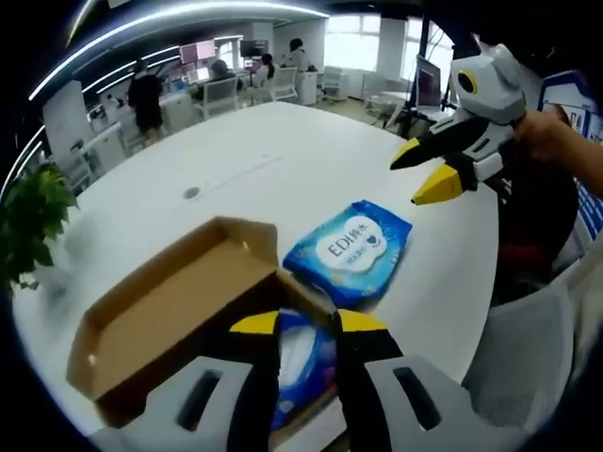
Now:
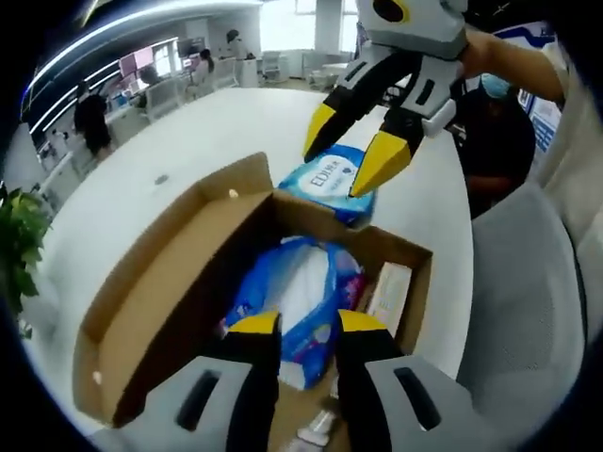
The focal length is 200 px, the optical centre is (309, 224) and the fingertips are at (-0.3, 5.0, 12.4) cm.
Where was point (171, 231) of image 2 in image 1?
[185, 258]
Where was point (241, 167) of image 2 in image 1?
[254, 228]
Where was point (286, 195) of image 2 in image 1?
[288, 277]
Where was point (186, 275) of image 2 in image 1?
[190, 315]
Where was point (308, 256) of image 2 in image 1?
[298, 336]
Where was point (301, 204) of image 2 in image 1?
[299, 294]
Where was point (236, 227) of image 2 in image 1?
[239, 295]
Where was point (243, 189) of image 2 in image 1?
[253, 249]
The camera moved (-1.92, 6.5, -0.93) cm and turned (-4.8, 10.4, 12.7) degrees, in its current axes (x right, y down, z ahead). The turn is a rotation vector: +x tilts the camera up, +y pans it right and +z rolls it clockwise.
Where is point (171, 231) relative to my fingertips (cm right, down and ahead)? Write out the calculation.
In image 1: (185, 258)
Lens distortion: too large to triangulate
Estimated depth ≈ 22.8 cm
Right of the camera ≈ -19.1 cm
Down from the camera ≈ 0.9 cm
Offset = (right, down, depth) - fingertips = (-19.1, 0.9, 22.8) - (-0.3, 5.0, 12.4) = (-18.8, -4.1, 10.4) cm
Between the fingers? no
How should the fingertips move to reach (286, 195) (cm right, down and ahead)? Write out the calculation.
In image 1: (288, 277)
Lens distortion: small
Corrected for the turn = (288, 277) rotated by (4.8, -10.4, -12.7) degrees = (262, 268)
Shift in y = 268 - 195 = 73 px
Pixels from centre = 268 - 224 = 44 px
Depth = (focal length · move down - pixels from centre · move ahead) / shift = (200 · 6.5 - 44 · (-0.93)) / 73 = (1300 - (-40.92)) / 73 = 1340.92 / 73 = 18.4 cm
Right of the camera = (x - centre x) · depth / focal length = (286 - 309) · 18.4 / 200 = -2.1 cm
Down from the camera = (y - centre y) · depth / focal length = (195 - 224) · 18.4 / 200 = -2.7 cm
Offset = (right, down, depth) - fingertips = (-2.1, -2.7, 18.4) - (-0.3, 5.0, 12.4) = (-1.8, -7.7, 6.0) cm
Between the fingers? no
